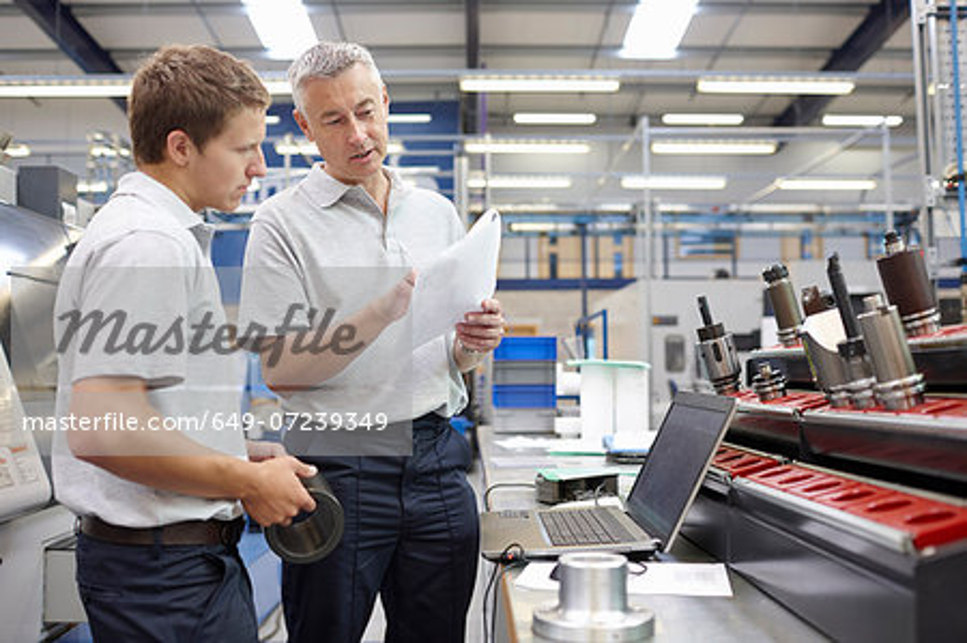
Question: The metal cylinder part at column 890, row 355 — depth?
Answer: 1.51 m

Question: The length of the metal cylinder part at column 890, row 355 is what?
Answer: 0.15 m

